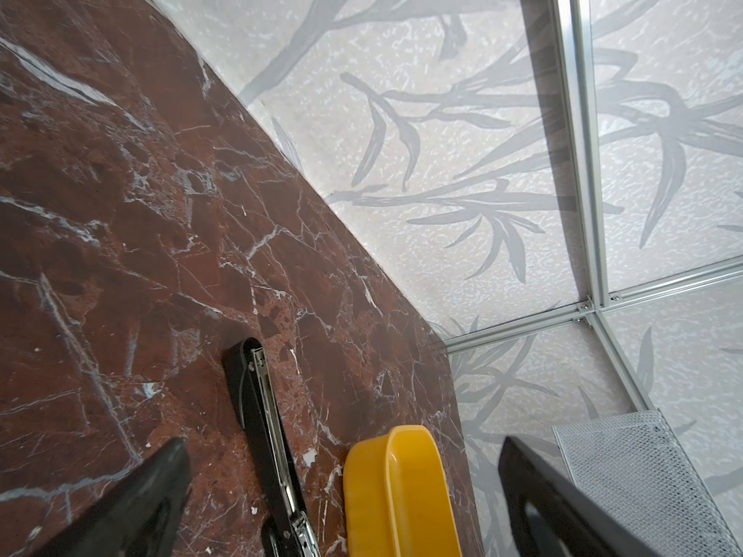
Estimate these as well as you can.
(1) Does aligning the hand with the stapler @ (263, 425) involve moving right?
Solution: no
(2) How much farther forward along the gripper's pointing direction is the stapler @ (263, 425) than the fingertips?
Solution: 4.5 in
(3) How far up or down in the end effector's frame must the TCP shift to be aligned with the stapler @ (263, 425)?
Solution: down 4.9 in
